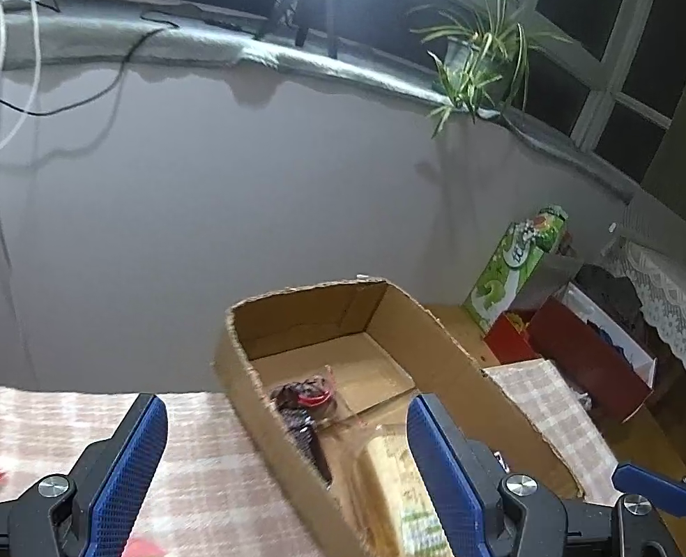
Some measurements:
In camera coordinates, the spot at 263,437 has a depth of 0.24 metres.
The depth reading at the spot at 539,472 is 0.28 metres.
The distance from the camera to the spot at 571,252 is 0.93 metres.
